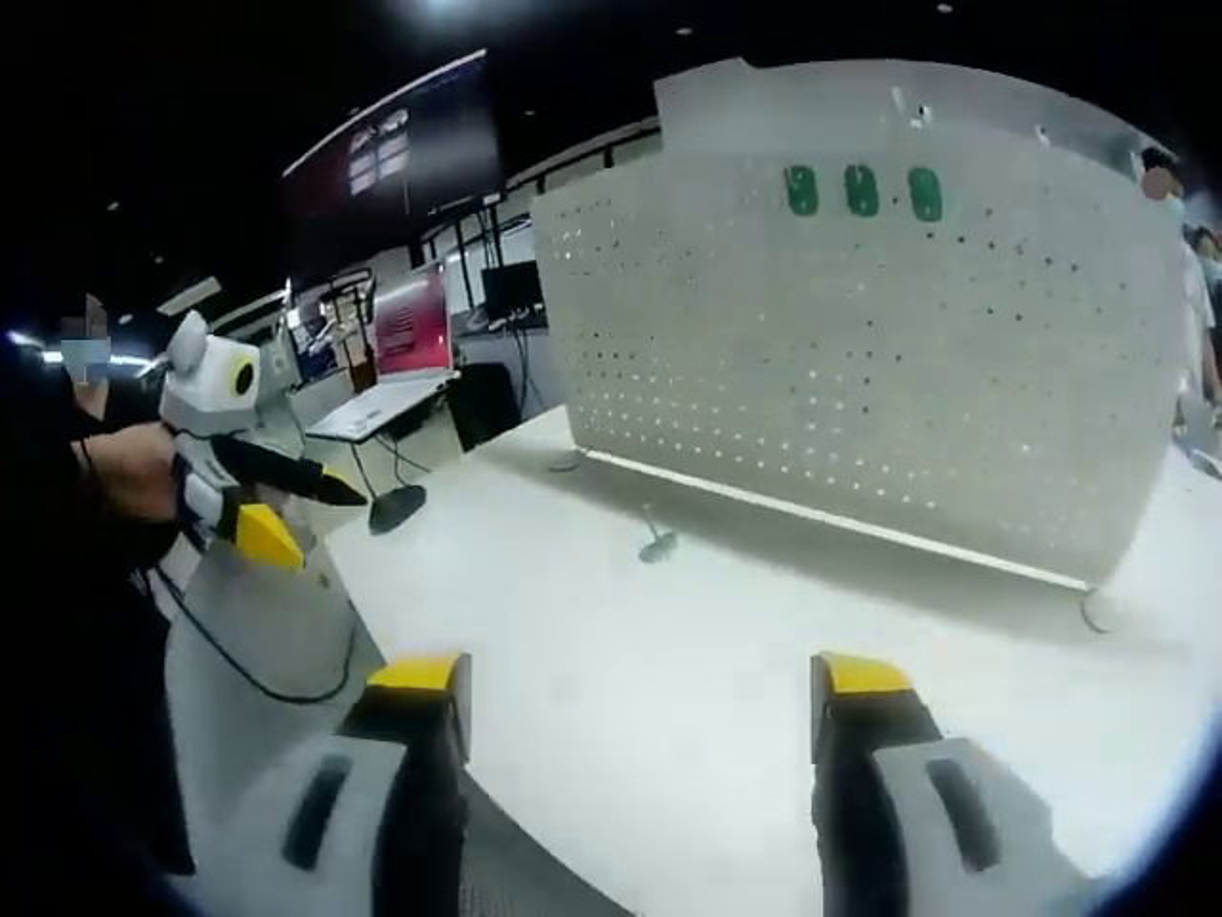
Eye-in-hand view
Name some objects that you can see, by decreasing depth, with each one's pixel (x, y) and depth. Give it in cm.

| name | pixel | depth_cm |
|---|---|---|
| black computer monitor | [508, 289] | 282.5 |
| laptop | [411, 323] | 74.7 |
| small grey metal hook | [663, 545] | 38.8 |
| green oval object | [802, 197] | 25.1 |
| green oval object | [860, 182] | 21.5 |
| green oval object | [927, 201] | 18.9 |

